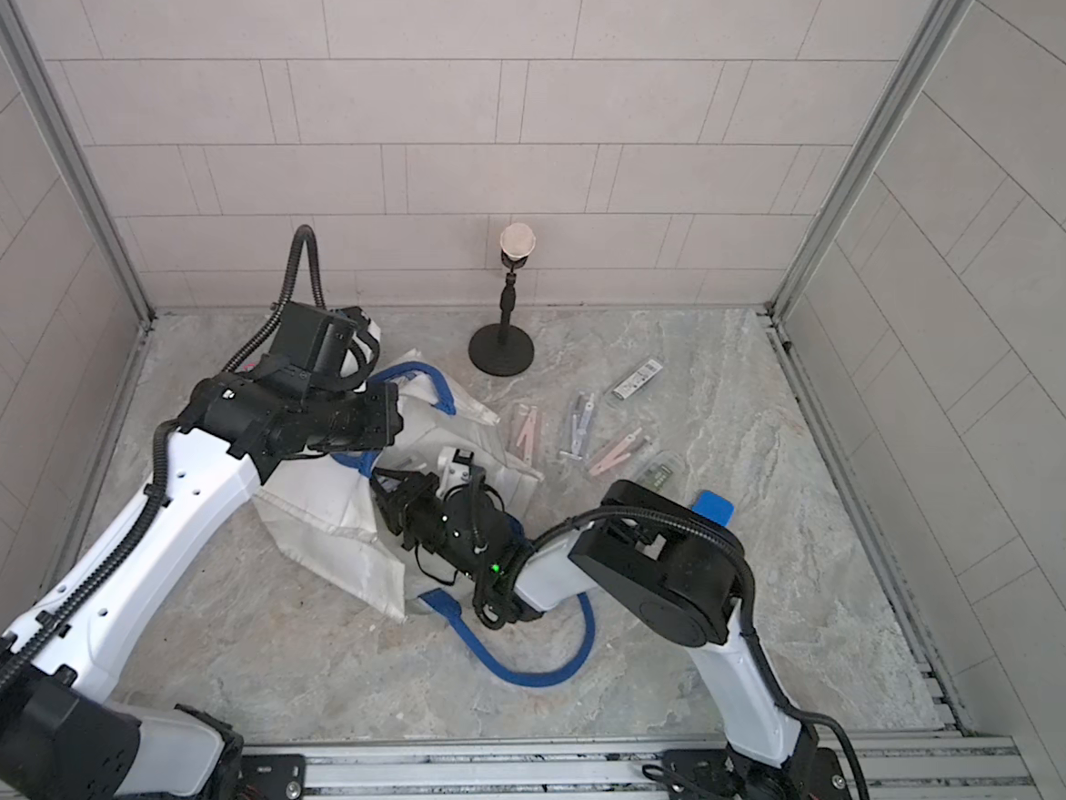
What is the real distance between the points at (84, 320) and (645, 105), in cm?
92.3
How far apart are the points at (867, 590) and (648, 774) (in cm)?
40.2
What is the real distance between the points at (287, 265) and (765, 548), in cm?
76.2
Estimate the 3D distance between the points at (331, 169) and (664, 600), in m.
0.79
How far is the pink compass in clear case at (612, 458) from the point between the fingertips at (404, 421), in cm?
40.5
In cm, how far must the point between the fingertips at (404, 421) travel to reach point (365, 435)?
10.1
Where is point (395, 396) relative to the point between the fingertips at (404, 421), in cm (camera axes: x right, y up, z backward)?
-0.5, 3.3, 9.5
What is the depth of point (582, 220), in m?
1.12
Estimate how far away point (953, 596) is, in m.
0.85
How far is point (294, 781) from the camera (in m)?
0.74
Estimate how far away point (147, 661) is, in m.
0.83
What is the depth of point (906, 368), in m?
0.95
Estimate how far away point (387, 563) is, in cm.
76.3
